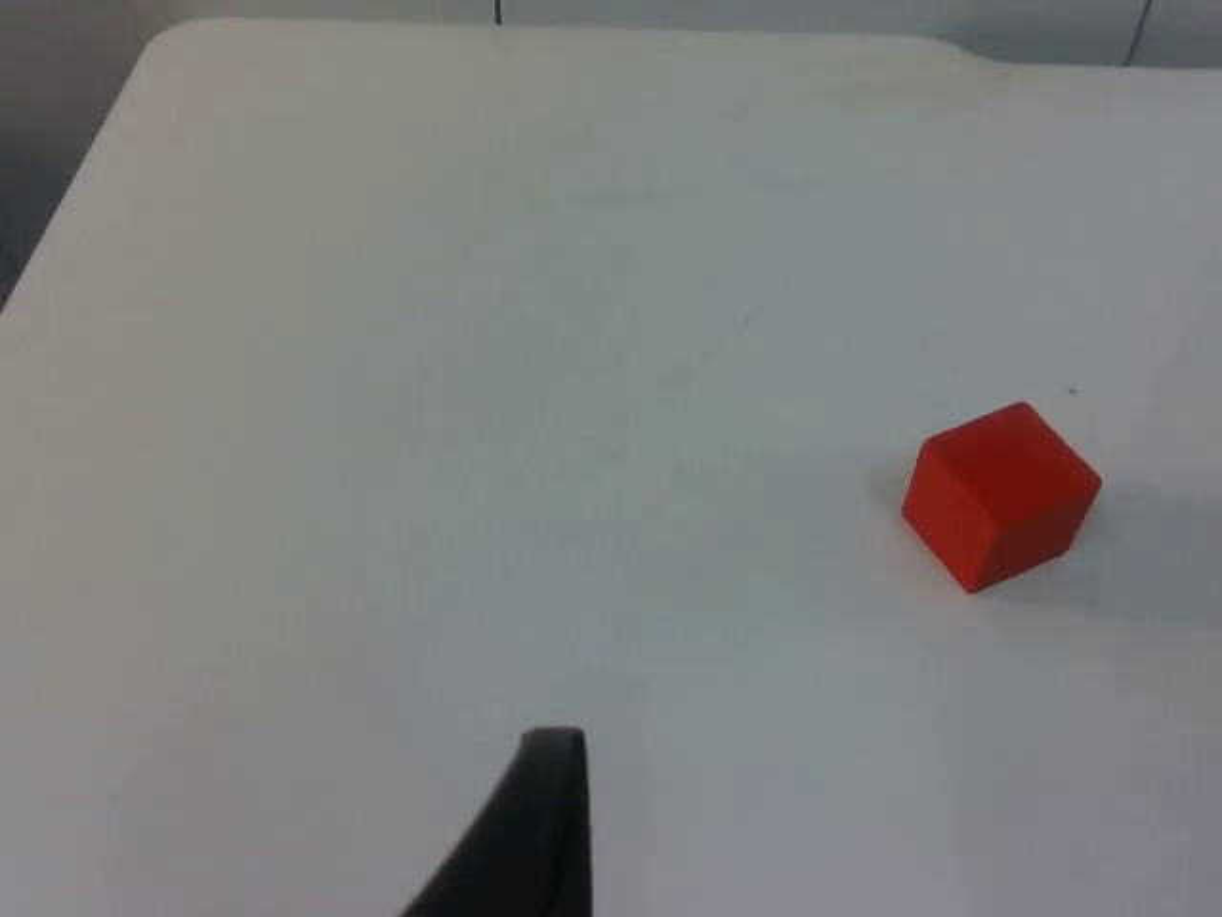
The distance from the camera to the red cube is 44 cm.
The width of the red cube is 7 cm.
